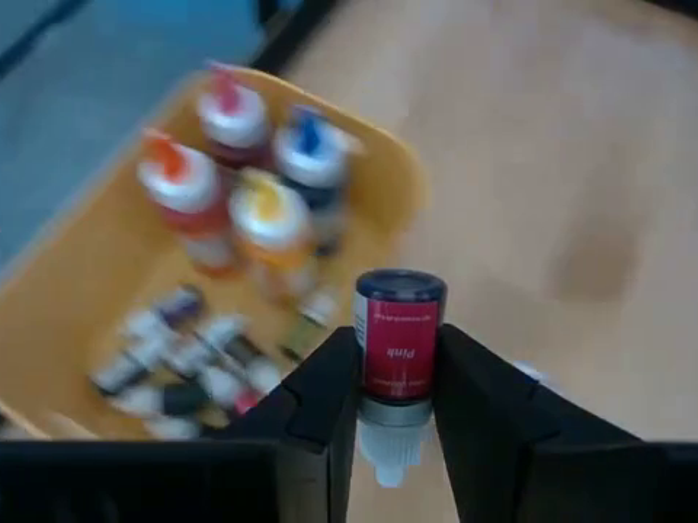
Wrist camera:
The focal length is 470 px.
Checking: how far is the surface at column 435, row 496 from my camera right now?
9.9 inches

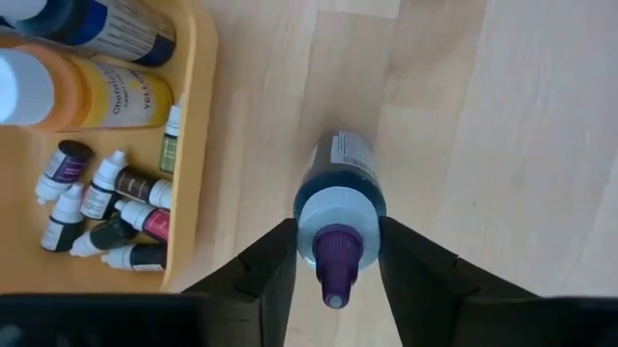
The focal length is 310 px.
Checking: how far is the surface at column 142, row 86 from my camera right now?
6.6 inches

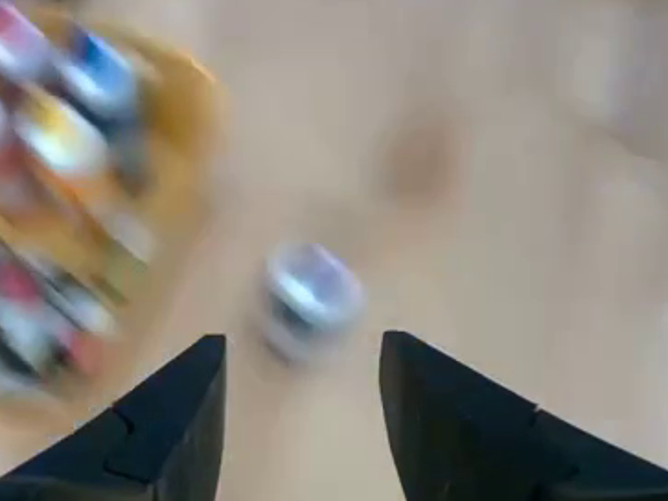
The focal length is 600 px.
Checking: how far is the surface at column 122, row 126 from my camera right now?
11.2 inches

